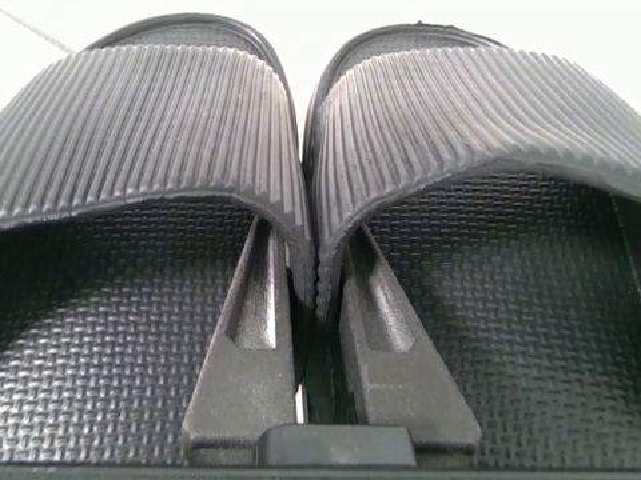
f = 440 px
Question: Which one is closer to the lens, point column 178, row 27 or point column 605, row 212, in this image?
Answer: point column 605, row 212

Question: Using depth, how far is point column 552, row 234 from point column 605, row 212? (in inches)
Answer: 0.6 inches

Question: Find which of point column 219, row 26 and point column 500, row 306 lies farther from the camera.
Answer: point column 219, row 26

